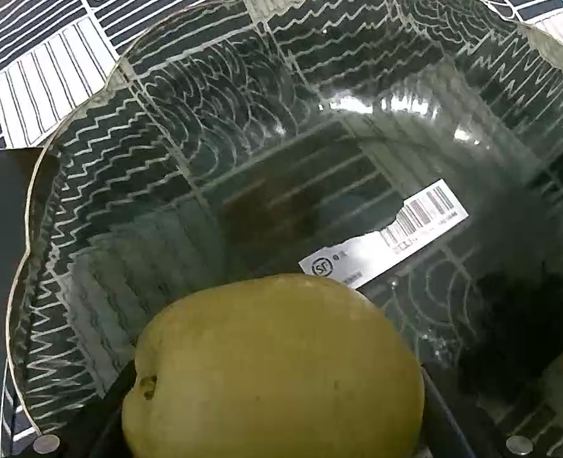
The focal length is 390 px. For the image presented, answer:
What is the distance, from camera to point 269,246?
0.15 metres

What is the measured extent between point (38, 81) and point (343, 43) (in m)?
0.17

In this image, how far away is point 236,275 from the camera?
146mm

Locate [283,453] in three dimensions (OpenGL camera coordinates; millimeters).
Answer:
(0, -42, -65)

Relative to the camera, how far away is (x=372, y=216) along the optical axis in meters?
0.15

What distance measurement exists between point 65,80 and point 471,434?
23.0cm

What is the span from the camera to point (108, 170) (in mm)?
156

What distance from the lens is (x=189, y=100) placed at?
17.2 centimetres

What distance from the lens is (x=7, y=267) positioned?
0.433ft

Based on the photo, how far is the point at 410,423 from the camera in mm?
80

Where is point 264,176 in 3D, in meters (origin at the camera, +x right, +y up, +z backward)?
(-0.007, 0.022, -0.162)

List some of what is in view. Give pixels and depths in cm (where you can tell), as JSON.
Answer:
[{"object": "glass bowl", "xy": [132, 140]}, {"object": "pear", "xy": [278, 403], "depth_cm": 6.8}]

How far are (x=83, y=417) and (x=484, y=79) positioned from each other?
221 millimetres

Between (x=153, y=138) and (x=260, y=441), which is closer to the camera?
(x=260, y=441)

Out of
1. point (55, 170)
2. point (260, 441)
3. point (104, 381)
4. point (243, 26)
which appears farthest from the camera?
point (243, 26)

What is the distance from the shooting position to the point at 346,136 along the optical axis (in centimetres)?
16.7

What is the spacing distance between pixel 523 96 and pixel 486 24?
51 mm
